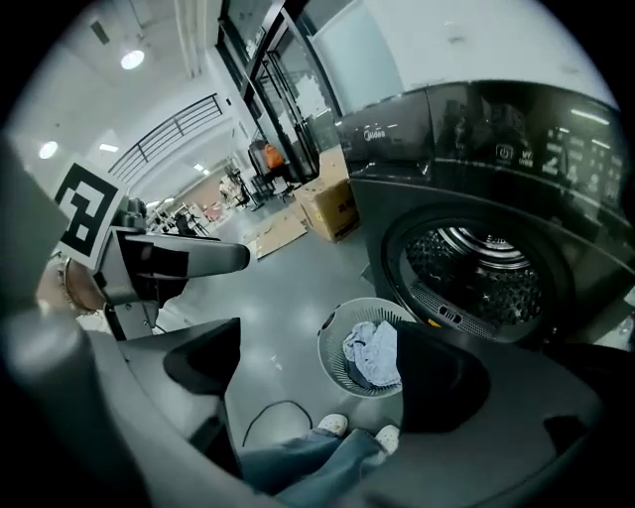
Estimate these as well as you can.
Operator: What's the distance to the spot at (376, 198) from the camera position? A rough figure will do.
Robot: 0.30 metres.
Operator: Who is nearer to the camera, the spot at (384, 123) or the spot at (400, 190)?
Robot: The spot at (384, 123).
Operator: Depth reading at the spot at (312, 298)? A rough figure will do.
Robot: 1.00 metres.
Operator: Distance from camera: which is greater, the spot at (264, 192) or the spot at (299, 147)?
Robot: The spot at (264, 192).
Operator: Work out how far the spot at (317, 253) is from the camera's viewpoint. A rough figure will do.
Robot: 1.32 metres.
Operator: Distance, the spot at (317, 253) to the spot at (264, 192)? A rough figure will do.
Robot: 3.26 metres.
